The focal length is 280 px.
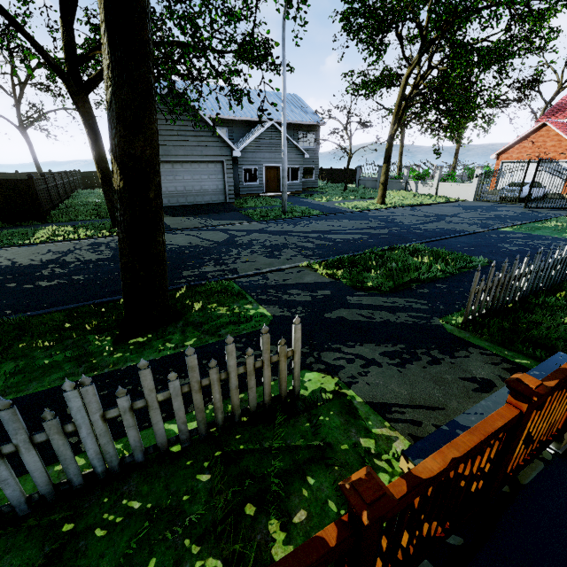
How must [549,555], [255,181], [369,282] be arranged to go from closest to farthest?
[549,555] → [369,282] → [255,181]

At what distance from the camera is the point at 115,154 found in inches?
156

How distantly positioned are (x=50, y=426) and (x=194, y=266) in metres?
6.42

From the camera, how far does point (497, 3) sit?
10297 millimetres

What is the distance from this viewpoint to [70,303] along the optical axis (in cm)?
619

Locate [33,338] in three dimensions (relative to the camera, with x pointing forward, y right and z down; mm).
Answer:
(4789, -4228, 935)

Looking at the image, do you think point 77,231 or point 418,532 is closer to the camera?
point 418,532

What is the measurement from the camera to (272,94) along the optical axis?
1133 inches

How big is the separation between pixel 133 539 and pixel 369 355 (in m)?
3.26

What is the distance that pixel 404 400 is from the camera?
3324mm

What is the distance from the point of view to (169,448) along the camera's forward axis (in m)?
2.83

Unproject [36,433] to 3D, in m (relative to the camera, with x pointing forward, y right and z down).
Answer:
(2.15, -1.87, 1.14)

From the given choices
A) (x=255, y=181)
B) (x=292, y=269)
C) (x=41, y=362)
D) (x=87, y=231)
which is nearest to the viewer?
(x=41, y=362)

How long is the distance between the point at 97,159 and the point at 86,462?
13.3m

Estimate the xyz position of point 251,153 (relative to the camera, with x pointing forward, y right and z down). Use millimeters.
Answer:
(22734, -2593, -10408)

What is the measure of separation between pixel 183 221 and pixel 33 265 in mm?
7084

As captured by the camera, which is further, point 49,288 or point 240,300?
point 49,288

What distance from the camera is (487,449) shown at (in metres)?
1.53

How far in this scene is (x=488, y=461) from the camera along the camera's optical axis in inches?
63.9

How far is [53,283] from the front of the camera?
7.15 metres

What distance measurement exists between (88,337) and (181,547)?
3.87 metres

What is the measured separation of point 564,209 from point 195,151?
22.9 m

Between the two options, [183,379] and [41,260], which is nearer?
[183,379]
